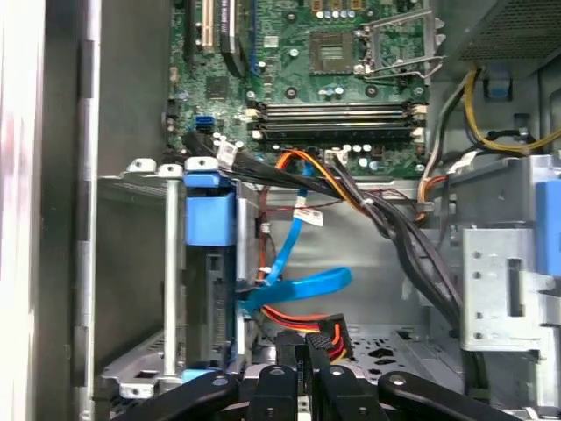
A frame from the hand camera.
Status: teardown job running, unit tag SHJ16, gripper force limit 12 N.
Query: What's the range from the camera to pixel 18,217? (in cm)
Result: That's 17.0 centimetres.
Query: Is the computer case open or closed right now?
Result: Open
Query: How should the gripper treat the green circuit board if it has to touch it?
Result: Gently, by the edges, with static protection
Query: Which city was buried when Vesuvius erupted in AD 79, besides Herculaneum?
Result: Pompeii
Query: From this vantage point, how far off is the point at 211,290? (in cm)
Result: 19.1 centimetres from the camera.
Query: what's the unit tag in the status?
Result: SHJ16
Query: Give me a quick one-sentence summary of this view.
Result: It's a look inside an opened desktop computer case, with a green motherboard at the top, bundled cables in the middle, metal drive bays at the sides and a black gripper at the bottom.
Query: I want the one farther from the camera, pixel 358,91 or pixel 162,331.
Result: Pixel 358,91 is more distant.
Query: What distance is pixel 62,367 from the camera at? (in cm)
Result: It's about 17.4 centimetres away.
